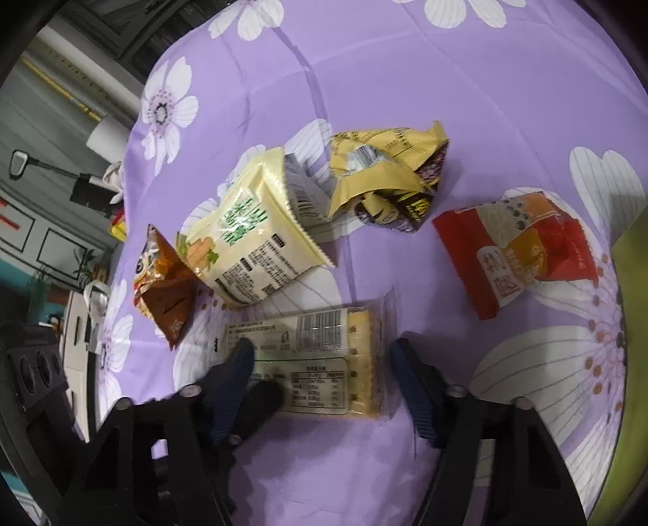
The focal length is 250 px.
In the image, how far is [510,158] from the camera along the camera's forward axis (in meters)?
0.117

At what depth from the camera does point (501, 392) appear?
0.279 feet

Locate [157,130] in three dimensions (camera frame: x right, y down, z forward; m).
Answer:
(-0.355, -0.315, 0.382)

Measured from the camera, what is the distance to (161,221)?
303mm

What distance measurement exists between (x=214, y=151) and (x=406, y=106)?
0.258 m

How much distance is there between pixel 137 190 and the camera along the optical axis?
0.426 m

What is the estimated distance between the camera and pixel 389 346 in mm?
110

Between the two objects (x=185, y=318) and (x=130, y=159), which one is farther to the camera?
(x=130, y=159)

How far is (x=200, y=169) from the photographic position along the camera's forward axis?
0.975 feet

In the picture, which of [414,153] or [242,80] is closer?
[414,153]

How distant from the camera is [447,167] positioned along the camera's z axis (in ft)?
0.451

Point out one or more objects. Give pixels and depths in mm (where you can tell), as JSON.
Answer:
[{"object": "red pack", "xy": [519, 250], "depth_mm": 90}, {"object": "gold crumpled pack", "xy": [384, 178], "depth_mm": 99}, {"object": "green-walled box", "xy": [632, 283]}, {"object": "orange pack", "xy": [162, 280], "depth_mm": 166}, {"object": "flat clear-wrapped cracker pack", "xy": [320, 364]}, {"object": "cream pack", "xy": [250, 238], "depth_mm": 131}]

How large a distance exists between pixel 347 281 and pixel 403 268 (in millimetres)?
33

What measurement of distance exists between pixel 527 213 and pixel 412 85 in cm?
17.6

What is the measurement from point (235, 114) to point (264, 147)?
0.138m

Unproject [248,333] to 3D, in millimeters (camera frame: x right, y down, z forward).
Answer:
(-44, 34, 144)

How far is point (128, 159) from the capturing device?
0.405 m

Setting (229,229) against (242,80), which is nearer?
(229,229)
